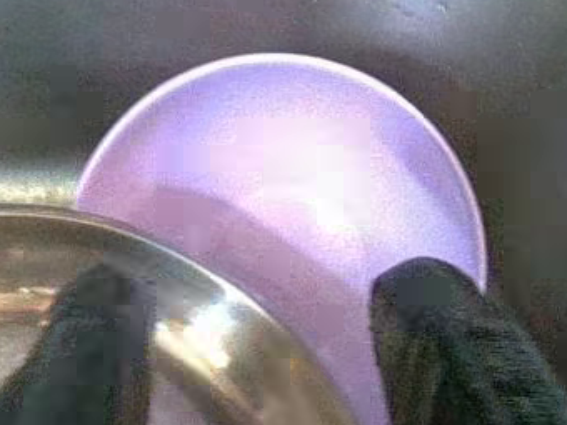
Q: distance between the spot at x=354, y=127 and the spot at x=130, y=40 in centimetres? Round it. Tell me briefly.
The Euclidean distance from the spot at x=354, y=127 to the spot at x=130, y=40 measures 10 cm.
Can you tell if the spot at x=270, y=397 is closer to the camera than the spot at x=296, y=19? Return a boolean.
true
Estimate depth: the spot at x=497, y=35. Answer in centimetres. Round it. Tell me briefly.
Seen from the camera, the spot at x=497, y=35 lies at a depth of 27 cm.
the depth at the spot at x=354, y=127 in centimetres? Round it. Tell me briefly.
The spot at x=354, y=127 is at a depth of 26 cm.
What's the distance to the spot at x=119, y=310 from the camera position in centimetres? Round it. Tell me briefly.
The depth of the spot at x=119, y=310 is 8 cm.
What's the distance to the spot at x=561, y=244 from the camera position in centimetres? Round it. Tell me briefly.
The z-distance from the camera to the spot at x=561, y=244 is 26 cm.
